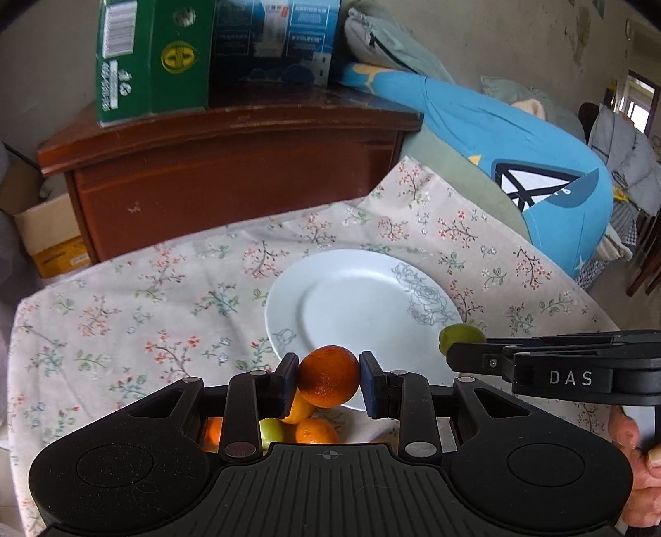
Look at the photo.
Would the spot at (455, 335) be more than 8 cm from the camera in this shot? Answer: yes
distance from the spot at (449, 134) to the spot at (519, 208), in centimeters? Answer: 14.4 cm
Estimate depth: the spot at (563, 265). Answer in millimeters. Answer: 290 mm
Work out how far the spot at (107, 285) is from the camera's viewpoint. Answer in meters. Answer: 0.285 m
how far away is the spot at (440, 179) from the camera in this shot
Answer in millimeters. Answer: 409 mm
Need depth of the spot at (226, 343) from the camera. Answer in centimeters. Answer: 26.7 cm
